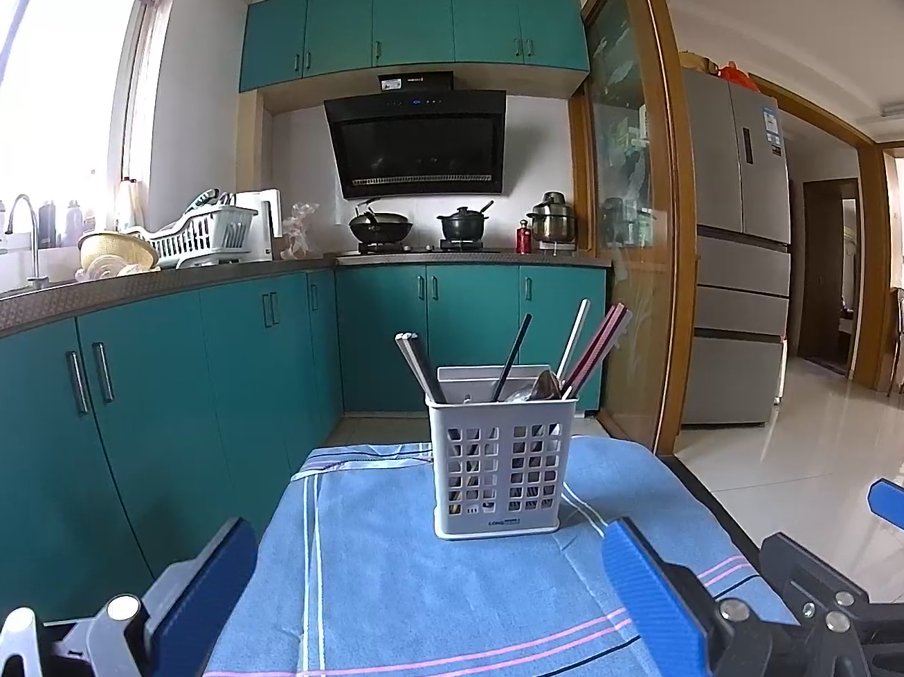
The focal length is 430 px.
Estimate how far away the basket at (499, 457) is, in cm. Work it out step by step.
Actual size ≈ 13.5 cm
Edges: (433, 453), (568, 449)
Apparent size = √((568 - 433)² + (453 - 449)²) = 135 px
Distance from the camera = focal length · actual size / apparent size = 430 · 13.5 / 135 = 43.0 cm
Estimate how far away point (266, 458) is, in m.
1.19
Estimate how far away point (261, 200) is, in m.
1.26
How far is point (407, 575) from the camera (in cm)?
38.8
